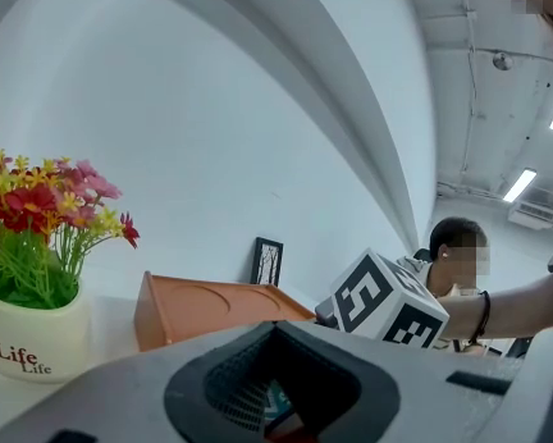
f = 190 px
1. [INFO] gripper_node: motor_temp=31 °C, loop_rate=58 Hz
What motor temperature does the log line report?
The log line reports a motor temperature of 31 °C.
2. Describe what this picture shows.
A wide-angle view shows a pot of colorful flowers, an orange-brown box, a small dark frame and a cube with black-and-white markers, with a person in the background of a white room.
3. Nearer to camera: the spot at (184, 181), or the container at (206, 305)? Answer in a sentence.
In the comparison between the spot at (184, 181) and the container at (206, 305), the closer to the camera is the container at (206, 305).
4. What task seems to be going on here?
Someone seems to be using a hand-held gripper with a marker cube on it to work around items on a white surface.
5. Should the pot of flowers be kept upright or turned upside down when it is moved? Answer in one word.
Upright
